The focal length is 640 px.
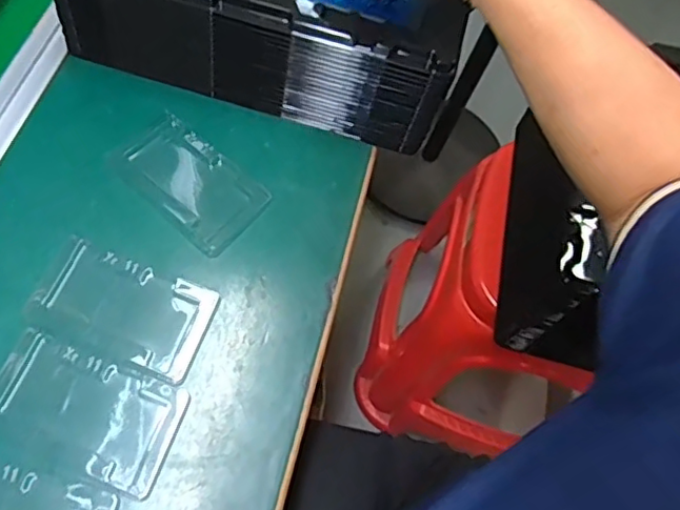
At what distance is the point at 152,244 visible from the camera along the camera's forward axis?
48.6 centimetres

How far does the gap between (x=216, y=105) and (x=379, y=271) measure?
32.58 inches

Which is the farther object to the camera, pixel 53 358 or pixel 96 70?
pixel 96 70

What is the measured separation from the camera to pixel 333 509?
54.2 centimetres

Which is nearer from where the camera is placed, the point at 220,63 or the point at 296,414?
the point at 296,414

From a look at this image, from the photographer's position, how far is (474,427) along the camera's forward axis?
3.530 ft

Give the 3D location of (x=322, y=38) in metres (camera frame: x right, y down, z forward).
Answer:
(-0.014, -0.166, 0.474)

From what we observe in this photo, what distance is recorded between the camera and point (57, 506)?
1.318 ft

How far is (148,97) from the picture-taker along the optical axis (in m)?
0.544

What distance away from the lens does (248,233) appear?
508mm

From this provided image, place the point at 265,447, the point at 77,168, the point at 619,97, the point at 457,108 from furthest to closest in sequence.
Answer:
1. the point at 457,108
2. the point at 77,168
3. the point at 265,447
4. the point at 619,97

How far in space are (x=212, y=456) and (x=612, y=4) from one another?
2350 millimetres

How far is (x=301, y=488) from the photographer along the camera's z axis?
56.7cm

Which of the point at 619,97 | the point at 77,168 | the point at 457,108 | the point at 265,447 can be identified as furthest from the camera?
the point at 457,108

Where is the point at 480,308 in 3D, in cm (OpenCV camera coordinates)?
(17.1, 6.4, 82.9)

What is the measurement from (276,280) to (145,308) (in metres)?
0.102

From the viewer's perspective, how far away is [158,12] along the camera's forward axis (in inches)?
19.06

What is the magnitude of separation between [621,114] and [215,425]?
32.9 cm

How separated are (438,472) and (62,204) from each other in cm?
40.5

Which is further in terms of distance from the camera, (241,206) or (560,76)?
(241,206)

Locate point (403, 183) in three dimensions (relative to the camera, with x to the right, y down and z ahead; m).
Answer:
(0.134, -0.160, 1.408)

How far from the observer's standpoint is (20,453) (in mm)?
405
